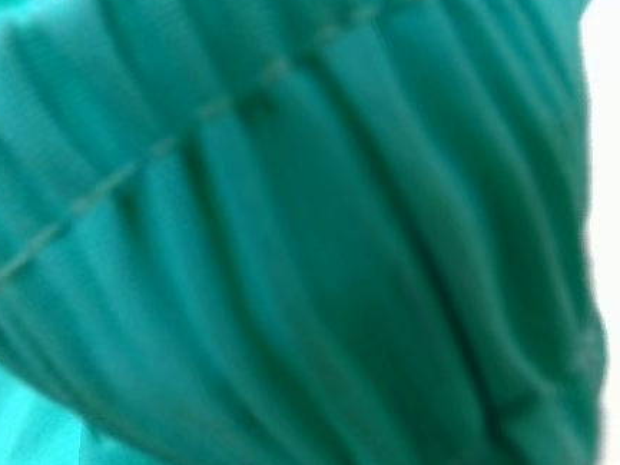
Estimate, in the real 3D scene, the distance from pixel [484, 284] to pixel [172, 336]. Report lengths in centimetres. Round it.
3 centimetres
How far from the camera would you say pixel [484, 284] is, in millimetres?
57 millimetres
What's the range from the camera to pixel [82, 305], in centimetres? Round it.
5 centimetres
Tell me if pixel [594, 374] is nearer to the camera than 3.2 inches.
yes
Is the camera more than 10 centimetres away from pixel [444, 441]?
no
